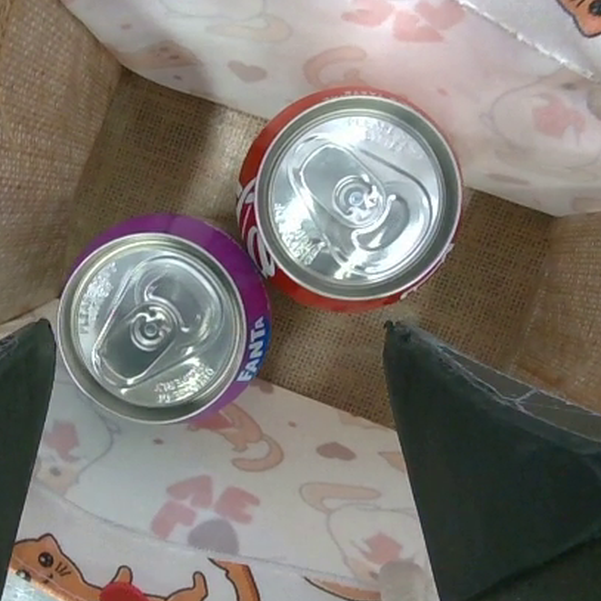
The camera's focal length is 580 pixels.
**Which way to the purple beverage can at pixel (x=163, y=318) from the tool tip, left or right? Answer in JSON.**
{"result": "left"}

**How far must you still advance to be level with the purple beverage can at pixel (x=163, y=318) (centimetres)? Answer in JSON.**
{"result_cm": 1.2}

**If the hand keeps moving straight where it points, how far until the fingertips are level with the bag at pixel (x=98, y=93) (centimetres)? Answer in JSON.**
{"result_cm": 11.3}

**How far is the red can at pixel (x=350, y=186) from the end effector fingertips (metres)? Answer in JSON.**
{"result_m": 0.054}

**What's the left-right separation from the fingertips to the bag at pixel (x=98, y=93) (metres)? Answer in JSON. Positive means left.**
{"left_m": 0.046}

